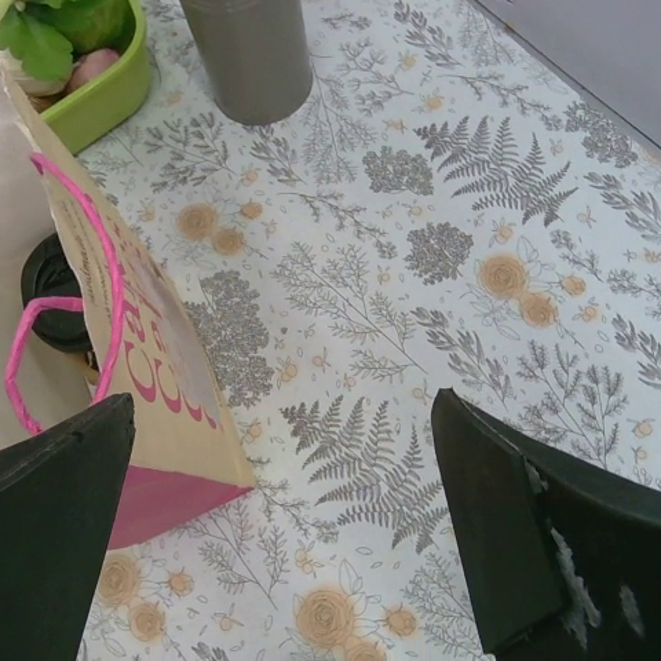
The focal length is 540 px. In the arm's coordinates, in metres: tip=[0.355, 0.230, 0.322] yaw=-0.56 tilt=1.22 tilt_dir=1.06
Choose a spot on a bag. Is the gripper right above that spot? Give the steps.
Bag: pixel (123, 344)
Where the gripper would land: (340, 489)
Offset right in the picture: about -0.079 m
Offset up in the picture: about 0.043 m
Picture right, in the arm's axes = (cos(yaw), sin(yaw)) = (cos(-0.56), sin(-0.56)) = (0.847, -0.531)
Picture up, in the arm's axes = (-sin(yaw), cos(yaw)) = (0.531, 0.847)
Move = offset right * picture right + offset up * picture up = -0.079 * (0.847, -0.531) + 0.043 * (0.531, 0.847) = (-0.044, 0.078) m
Goal = tip + move = (0.355, 0.230) + (-0.044, 0.078) = (0.311, 0.308) m
Distance to move = sqrt((-0.044)^2 + 0.078^2) = 0.090 m
Lined up (within 0.02 m)? 0.090 >= 0.02, so no
